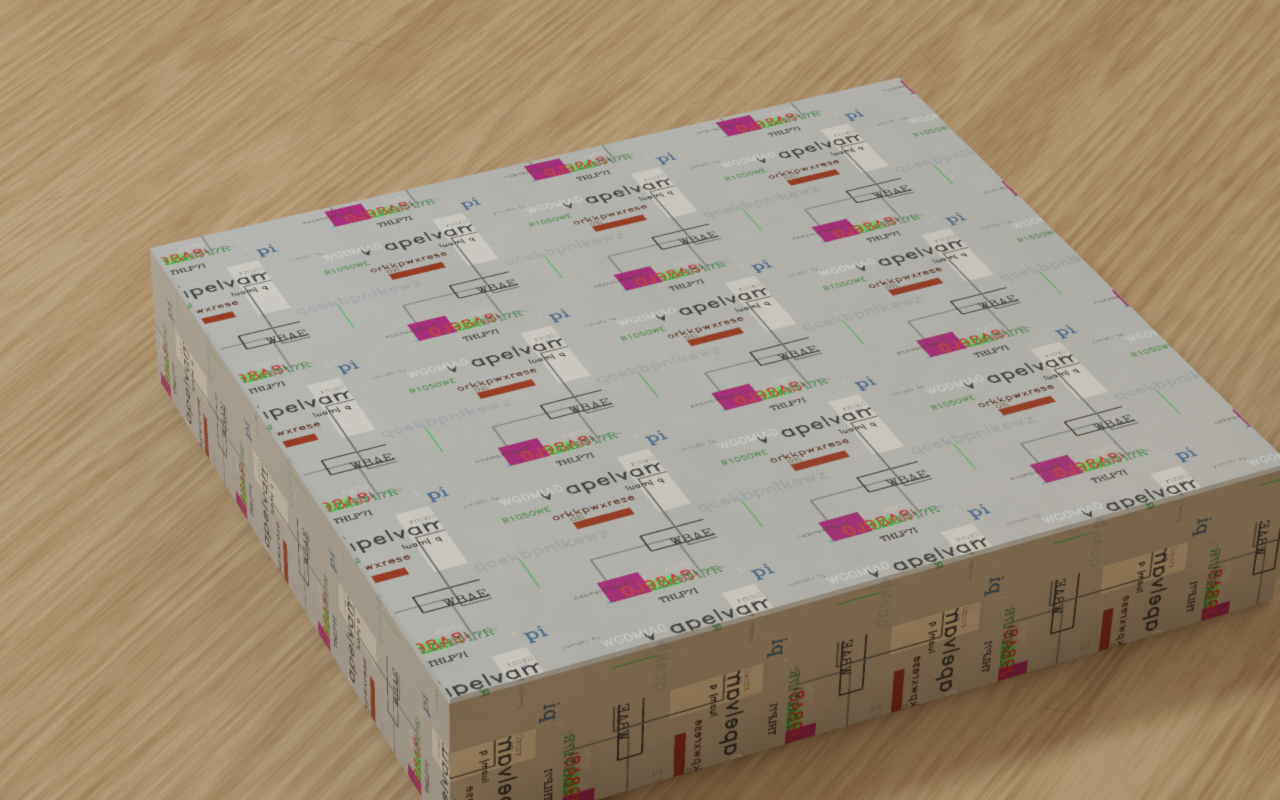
The photo places the box seen at (703, 444) at a depth of 0.912 m.
The spot at pixel (762, 520) appears at a camera distance of 0.888 m.
From the lens, the spot at pixel (985, 513) is about 0.892 m away.
Seen from the camera, the spot at pixel (426, 556) lies at a depth of 0.874 m.
